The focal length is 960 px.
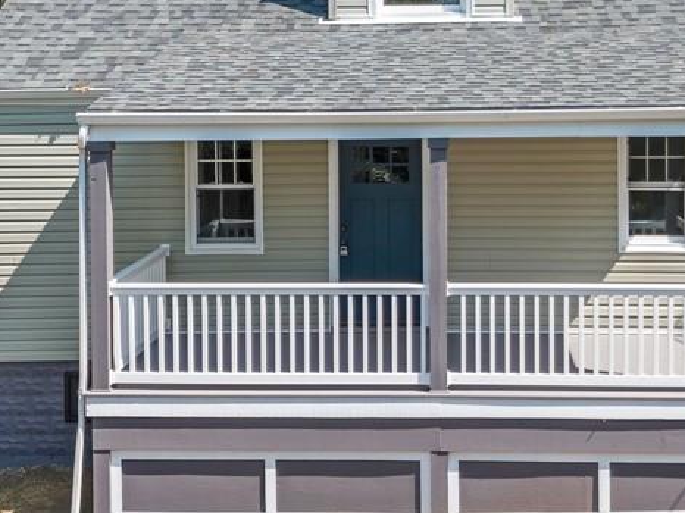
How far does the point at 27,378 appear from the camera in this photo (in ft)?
37.5

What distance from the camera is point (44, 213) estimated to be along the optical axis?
36.5 ft

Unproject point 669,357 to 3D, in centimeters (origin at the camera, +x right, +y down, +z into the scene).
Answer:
(300, 92, 875)

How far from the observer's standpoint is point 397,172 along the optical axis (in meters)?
11.0

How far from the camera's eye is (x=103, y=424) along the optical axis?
9203mm

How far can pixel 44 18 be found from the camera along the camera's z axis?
11516 mm

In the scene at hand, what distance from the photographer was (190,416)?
9.11 m

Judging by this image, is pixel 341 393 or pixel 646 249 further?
pixel 646 249

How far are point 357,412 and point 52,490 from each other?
3842 mm

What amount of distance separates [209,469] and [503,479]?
8.93 feet

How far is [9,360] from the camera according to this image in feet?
37.5

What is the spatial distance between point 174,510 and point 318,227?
337 cm

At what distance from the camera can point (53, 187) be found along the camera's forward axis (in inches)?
436

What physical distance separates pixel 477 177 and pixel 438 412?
3.05m

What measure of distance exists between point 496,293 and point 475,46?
307 centimetres

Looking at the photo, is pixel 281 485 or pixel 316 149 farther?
pixel 316 149

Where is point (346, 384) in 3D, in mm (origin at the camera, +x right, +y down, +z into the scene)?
(49, 1140, 8946)

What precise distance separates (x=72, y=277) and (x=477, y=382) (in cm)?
497

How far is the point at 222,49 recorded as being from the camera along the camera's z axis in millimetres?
10417

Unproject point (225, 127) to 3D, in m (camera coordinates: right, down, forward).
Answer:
(-1.07, -1.20, 8.85)
